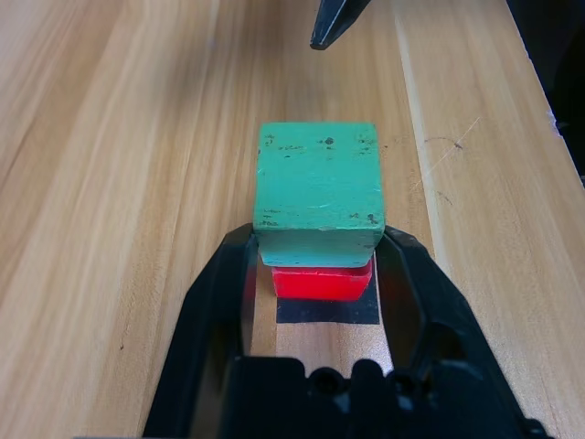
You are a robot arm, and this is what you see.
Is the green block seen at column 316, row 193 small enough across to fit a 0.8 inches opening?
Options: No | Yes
No

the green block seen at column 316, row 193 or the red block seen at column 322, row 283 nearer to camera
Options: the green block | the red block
the green block

